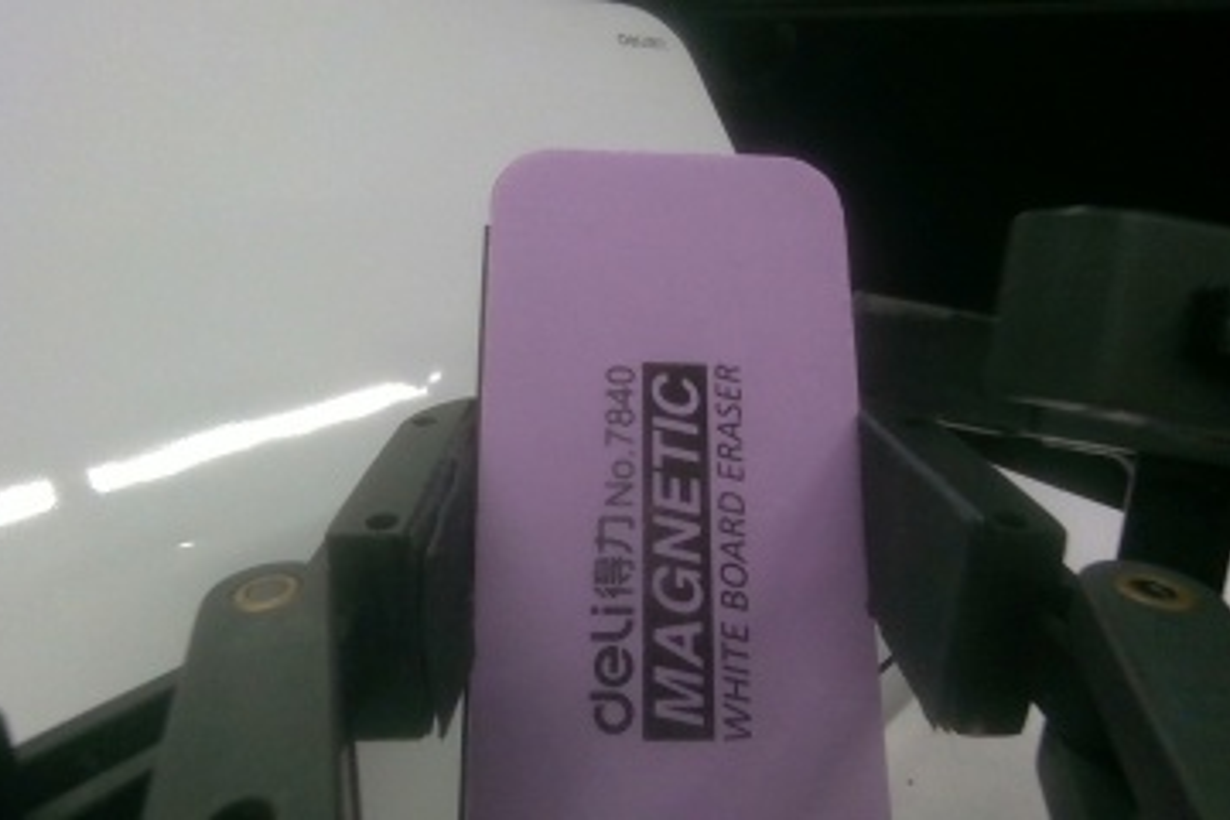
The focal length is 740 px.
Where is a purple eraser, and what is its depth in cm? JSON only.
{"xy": [674, 681], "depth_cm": 8.3}
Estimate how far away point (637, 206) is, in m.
0.10
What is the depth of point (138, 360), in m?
0.19
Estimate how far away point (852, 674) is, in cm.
8.4
